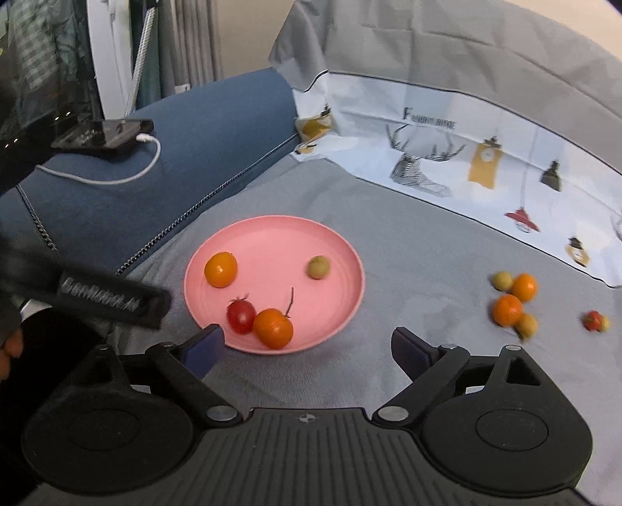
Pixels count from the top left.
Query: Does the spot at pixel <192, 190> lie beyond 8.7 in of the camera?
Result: yes
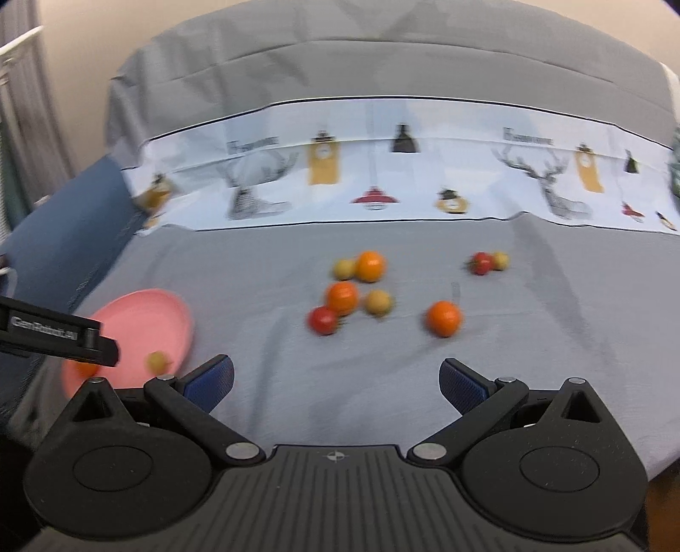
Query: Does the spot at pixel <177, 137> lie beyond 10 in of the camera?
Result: yes
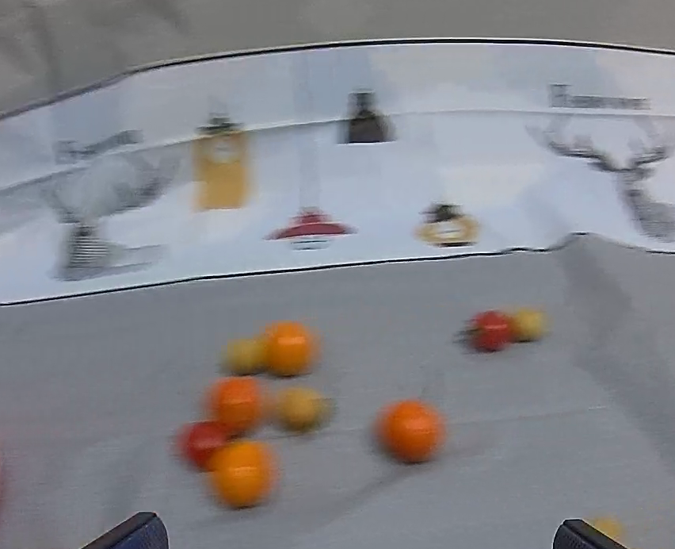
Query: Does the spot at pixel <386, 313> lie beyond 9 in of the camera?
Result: yes
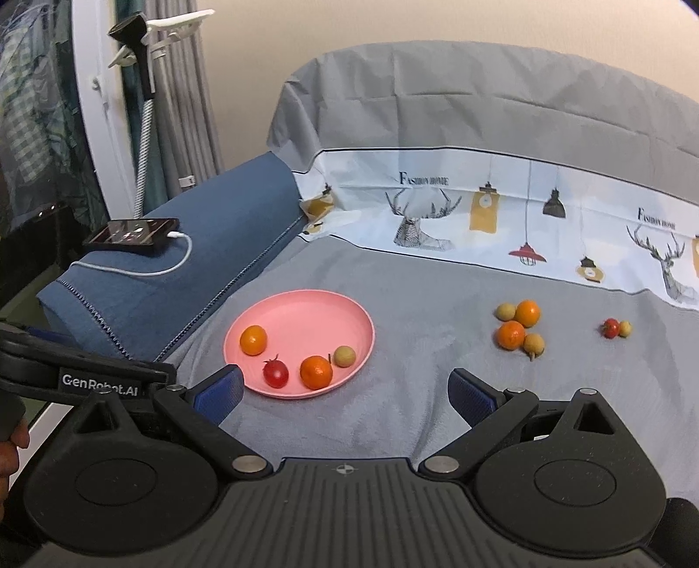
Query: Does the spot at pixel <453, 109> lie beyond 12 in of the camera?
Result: yes
